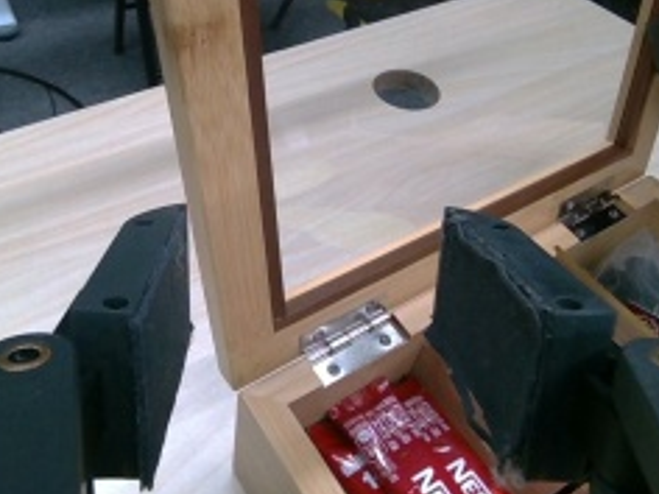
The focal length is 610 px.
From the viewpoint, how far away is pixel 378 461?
0.717 feet

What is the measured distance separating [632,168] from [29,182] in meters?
0.324

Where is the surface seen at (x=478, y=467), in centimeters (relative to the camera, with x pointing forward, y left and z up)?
(22.9, -5.3, -8.0)

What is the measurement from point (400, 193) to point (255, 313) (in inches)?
2.74

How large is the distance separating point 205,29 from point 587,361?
4.16 inches

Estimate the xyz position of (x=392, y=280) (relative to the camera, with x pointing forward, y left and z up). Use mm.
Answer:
(229, -23, -12)

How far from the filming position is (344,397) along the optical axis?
0.768 ft

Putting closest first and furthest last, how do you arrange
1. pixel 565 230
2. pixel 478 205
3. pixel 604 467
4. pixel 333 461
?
pixel 604 467 → pixel 333 461 → pixel 478 205 → pixel 565 230

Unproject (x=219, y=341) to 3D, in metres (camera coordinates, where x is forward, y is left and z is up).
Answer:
(0.198, 0.036, -0.031)

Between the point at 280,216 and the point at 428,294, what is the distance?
0.083 metres

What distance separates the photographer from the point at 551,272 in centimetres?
8.8

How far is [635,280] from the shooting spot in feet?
0.871

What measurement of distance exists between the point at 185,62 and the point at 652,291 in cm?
21.5

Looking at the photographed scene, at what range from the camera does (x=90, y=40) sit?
1.503 meters

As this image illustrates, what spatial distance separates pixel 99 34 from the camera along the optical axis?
152.6 centimetres

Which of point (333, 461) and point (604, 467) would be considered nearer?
point (604, 467)

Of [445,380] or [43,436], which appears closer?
[43,436]

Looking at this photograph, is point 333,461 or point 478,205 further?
point 478,205

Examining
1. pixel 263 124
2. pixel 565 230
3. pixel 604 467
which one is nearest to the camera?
pixel 604 467

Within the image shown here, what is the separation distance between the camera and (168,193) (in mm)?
356

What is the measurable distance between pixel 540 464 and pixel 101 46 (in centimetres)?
163.8

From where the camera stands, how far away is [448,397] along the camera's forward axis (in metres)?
0.243

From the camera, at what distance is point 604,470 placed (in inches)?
3.05
